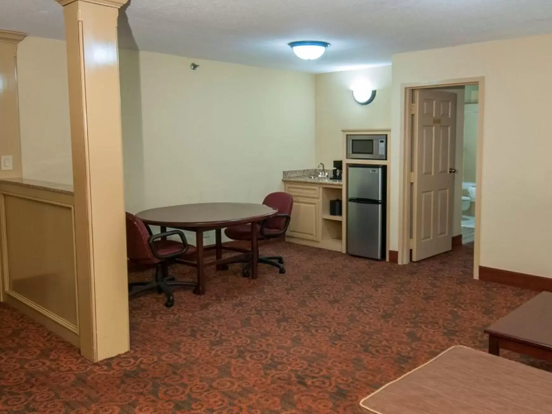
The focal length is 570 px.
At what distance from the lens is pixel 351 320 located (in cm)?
443

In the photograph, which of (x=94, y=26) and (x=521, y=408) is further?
(x=94, y=26)

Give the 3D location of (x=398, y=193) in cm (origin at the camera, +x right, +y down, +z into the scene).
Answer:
(137, -15, 630)

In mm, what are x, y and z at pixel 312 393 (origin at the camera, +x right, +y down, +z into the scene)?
(209, 1052, 3146)

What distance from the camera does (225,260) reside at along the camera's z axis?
5.72m

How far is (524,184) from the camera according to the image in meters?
5.21

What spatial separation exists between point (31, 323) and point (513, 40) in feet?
15.7

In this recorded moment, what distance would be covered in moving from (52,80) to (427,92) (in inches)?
149

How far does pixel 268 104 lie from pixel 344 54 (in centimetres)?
156

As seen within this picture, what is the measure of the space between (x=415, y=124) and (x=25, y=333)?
4270 mm

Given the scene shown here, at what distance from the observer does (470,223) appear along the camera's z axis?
8.76 metres

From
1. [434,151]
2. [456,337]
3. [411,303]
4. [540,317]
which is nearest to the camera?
[540,317]

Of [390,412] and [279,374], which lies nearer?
[390,412]

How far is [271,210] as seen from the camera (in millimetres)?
5749

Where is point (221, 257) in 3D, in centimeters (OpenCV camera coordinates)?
(-57, 55, 610)

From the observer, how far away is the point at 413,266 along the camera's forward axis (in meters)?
6.23

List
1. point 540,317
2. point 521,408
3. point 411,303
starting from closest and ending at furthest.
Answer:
point 521,408 < point 540,317 < point 411,303

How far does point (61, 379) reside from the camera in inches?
135

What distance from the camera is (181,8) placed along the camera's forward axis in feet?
13.3

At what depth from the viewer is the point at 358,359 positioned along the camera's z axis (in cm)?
362

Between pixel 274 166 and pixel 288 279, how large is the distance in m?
2.27

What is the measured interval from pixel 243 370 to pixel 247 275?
2.34 metres

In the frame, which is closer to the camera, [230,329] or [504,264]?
[230,329]
